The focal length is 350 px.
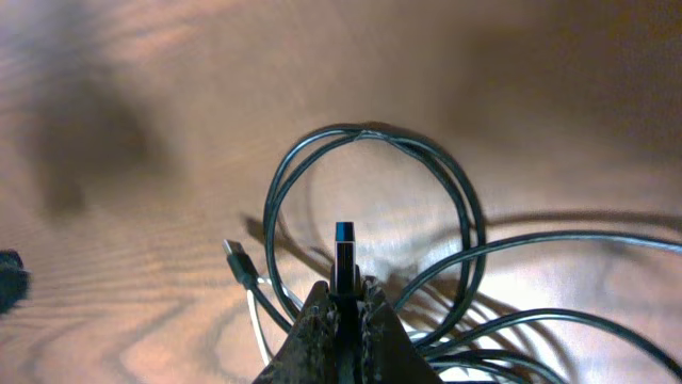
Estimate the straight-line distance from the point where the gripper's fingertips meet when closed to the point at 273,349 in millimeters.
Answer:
150

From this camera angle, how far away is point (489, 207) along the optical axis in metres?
0.175

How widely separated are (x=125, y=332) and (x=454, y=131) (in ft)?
0.925

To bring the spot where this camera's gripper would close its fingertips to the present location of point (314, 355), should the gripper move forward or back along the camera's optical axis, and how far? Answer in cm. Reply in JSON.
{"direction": "back", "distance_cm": 3.5}

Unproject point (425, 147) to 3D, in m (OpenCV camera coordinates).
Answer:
(0.046, -0.023, 0.183)

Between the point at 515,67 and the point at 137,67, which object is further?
the point at 137,67

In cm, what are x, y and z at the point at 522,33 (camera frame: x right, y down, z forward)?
(9.1, -7.7, 16.8)

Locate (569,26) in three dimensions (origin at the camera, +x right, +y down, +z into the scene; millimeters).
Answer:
(109, -78, 161)

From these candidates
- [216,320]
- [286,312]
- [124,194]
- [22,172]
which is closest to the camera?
[286,312]

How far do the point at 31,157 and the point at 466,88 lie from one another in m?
0.360

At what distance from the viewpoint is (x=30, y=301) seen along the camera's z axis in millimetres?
309

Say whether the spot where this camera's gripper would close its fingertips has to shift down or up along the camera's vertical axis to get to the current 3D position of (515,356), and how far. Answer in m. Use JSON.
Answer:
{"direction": "down", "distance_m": 0.048}

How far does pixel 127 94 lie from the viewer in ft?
0.854

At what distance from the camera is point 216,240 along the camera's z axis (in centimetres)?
23.5

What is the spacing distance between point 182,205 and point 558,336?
0.238m

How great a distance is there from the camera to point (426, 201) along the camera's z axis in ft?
0.611

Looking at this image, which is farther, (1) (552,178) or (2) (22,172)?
(2) (22,172)

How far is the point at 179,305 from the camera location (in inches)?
9.75

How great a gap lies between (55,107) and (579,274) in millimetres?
391

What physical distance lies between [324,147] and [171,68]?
5.28 inches

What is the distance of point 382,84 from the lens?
0.633 ft

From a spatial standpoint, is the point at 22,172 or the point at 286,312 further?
the point at 22,172

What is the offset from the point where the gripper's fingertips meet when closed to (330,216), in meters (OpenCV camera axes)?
(-0.004, -0.020, 0.111)

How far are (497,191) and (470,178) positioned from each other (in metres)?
0.014

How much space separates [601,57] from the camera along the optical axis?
6.20 inches

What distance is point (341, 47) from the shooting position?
20.1cm

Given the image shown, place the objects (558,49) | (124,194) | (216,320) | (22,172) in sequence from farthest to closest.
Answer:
(22,172) → (124,194) → (216,320) → (558,49)
